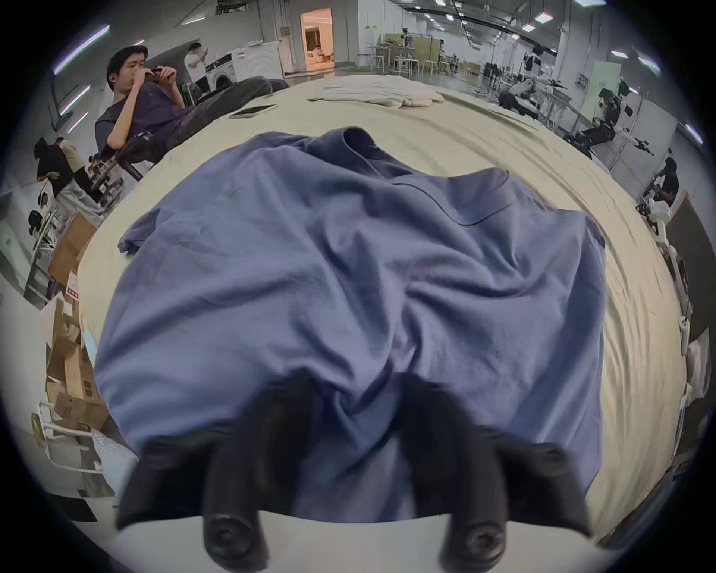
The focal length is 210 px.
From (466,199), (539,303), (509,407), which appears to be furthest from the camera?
(466,199)

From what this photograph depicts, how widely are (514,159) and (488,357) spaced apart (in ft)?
0.968

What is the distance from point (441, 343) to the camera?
13.8 cm

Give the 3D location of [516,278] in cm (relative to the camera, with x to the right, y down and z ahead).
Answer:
(14.3, -0.8, 15.7)

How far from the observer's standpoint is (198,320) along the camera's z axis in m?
0.133

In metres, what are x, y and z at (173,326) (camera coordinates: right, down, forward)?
(-0.149, 0.032, 0.127)

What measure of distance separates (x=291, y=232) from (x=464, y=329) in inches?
6.25

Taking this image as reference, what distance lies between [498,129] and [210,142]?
0.579 meters

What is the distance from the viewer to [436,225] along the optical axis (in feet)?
0.570

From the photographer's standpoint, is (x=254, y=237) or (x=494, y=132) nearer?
(x=254, y=237)

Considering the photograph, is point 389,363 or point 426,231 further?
point 426,231

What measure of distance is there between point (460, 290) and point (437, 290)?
0.067 ft

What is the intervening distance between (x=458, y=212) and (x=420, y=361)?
0.532ft

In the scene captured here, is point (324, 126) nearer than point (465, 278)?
No

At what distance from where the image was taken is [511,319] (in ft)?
0.457

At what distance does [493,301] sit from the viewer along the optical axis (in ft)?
0.486

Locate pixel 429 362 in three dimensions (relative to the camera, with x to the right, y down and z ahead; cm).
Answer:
(4.7, 5.0, 13.0)

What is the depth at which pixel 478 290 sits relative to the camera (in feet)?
0.505

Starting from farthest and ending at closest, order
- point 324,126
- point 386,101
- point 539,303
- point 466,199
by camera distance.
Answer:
1. point 386,101
2. point 324,126
3. point 466,199
4. point 539,303

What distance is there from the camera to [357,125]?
0.248 metres

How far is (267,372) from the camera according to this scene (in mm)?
120

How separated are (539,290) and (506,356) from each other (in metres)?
0.081

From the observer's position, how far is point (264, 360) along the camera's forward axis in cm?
12.3
